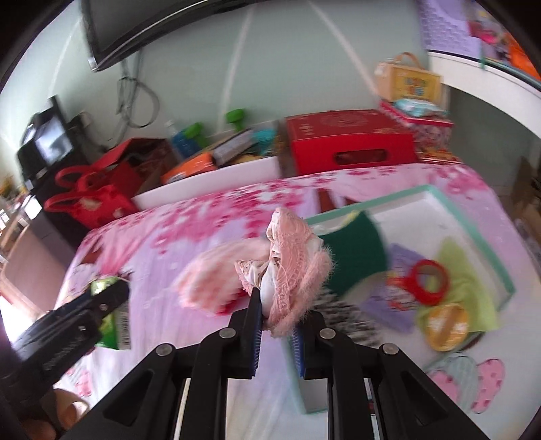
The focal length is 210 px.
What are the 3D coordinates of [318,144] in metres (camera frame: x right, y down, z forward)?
(0.103, -0.220, 0.439)

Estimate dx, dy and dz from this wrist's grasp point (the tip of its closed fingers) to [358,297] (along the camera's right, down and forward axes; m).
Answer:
(0.089, 0.025, 0.072)

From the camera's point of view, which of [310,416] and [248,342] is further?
[310,416]

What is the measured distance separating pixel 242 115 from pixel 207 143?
16.0 cm

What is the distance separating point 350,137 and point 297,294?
45.4cm

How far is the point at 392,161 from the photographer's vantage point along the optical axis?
1.444ft

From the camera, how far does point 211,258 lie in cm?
23.5

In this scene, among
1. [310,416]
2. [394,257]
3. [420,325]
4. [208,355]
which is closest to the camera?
[208,355]

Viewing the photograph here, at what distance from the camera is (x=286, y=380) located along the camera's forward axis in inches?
6.91

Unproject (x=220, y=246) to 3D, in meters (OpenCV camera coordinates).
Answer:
(-0.069, 0.010, 0.260)

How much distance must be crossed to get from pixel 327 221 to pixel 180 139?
59.9 cm

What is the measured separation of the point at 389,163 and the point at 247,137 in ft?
1.24

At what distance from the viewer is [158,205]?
0.49 metres

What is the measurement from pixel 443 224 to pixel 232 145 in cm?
47.1

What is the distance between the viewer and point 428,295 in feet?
0.54

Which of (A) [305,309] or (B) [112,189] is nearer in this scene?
(A) [305,309]

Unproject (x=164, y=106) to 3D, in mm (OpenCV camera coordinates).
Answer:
(-391, -471, 554)

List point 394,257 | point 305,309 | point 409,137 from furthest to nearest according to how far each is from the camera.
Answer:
point 409,137 > point 394,257 > point 305,309

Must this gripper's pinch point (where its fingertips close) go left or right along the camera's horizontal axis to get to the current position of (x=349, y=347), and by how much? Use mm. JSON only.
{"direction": "right", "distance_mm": 28}

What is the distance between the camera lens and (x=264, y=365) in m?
0.19

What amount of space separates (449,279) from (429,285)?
0.03 m

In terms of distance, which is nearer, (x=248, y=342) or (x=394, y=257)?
(x=248, y=342)

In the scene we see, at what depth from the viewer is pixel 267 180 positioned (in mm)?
444

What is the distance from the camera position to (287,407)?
0.15m

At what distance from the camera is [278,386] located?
17.2 centimetres

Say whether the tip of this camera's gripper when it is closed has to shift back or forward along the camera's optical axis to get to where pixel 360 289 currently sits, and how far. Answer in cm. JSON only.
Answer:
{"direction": "forward", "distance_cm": 7.8}

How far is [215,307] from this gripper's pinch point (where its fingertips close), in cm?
12.3
